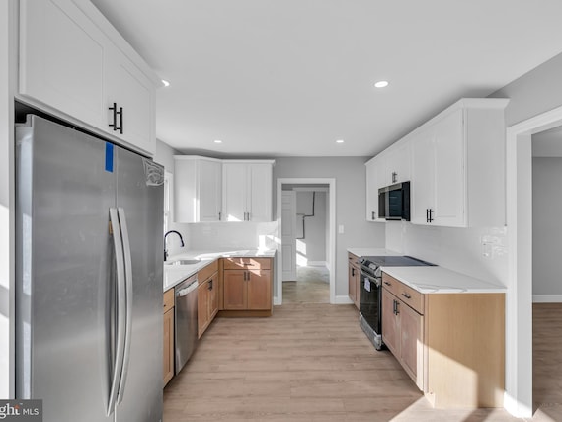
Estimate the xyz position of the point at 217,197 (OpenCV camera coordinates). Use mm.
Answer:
(-1007, -221, 4561)

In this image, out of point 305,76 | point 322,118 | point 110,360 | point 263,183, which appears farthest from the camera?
point 263,183

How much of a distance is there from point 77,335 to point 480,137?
110 inches

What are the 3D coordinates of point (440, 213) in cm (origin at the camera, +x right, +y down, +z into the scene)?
(144, 3, 249)

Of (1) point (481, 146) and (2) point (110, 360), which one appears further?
(1) point (481, 146)

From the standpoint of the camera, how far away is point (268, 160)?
4.58 m

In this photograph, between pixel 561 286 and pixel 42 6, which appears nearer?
pixel 42 6

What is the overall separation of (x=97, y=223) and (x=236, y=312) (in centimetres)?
326

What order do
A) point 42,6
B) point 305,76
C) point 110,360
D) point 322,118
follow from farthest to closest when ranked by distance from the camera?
point 322,118 > point 305,76 > point 110,360 > point 42,6

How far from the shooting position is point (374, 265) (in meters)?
3.20

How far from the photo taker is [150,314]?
1.71 metres

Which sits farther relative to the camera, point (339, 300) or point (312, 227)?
point (312, 227)

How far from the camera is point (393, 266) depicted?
3118mm

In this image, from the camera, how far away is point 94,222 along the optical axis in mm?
1220

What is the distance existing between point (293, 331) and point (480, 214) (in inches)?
100.0

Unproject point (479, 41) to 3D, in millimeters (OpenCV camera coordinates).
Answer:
(1140, -973, 1577)

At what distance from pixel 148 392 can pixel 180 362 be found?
3.15 ft

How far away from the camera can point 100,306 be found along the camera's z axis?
124 centimetres

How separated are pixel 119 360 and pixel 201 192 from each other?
10.5 feet

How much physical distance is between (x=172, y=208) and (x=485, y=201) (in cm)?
377

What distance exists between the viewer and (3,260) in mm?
945

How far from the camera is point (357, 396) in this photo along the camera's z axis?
2.30m

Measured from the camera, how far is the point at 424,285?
2296 mm
